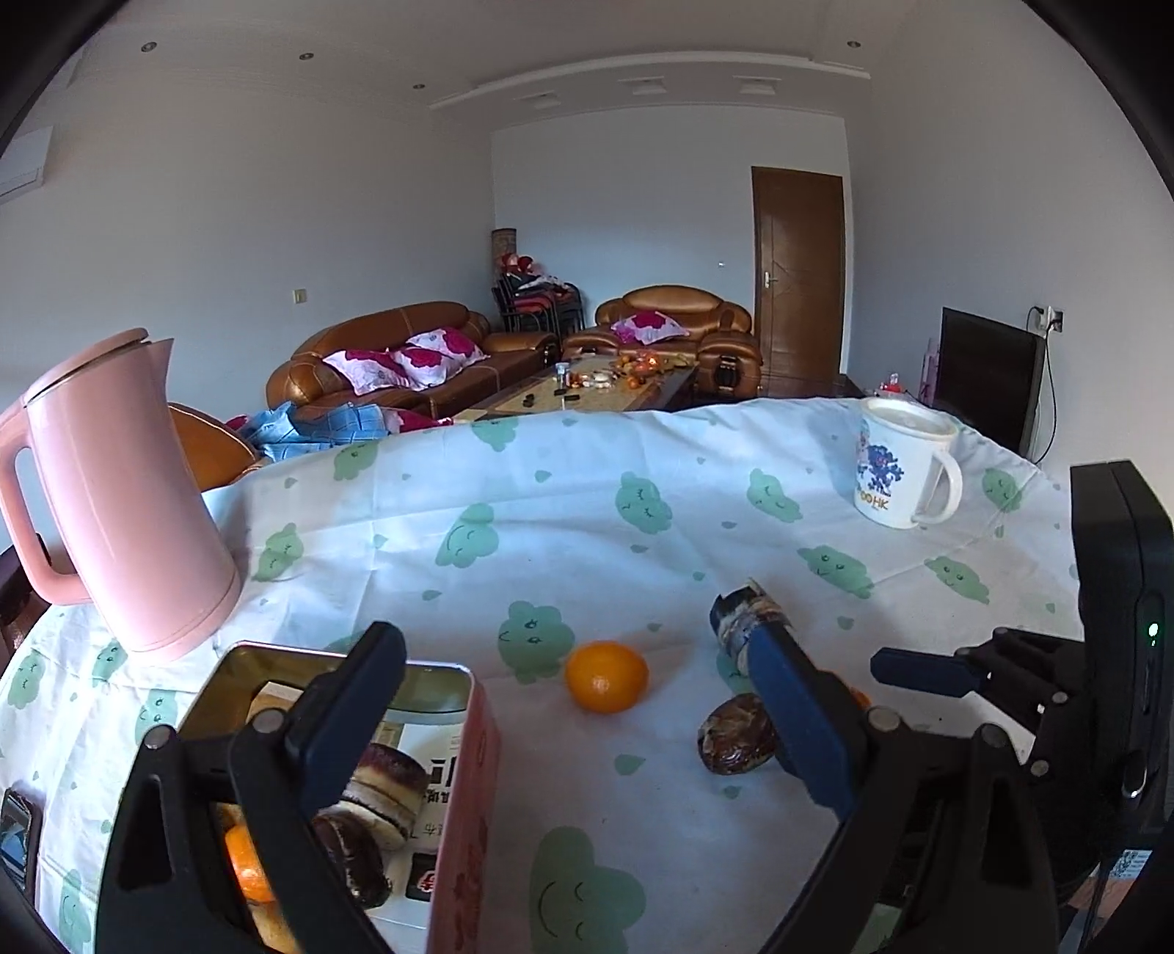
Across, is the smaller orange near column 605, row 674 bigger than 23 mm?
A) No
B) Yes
B) Yes
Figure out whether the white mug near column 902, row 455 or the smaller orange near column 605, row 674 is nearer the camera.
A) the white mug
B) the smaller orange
B) the smaller orange
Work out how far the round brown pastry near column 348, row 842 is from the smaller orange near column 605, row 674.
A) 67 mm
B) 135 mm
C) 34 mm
B) 135 mm
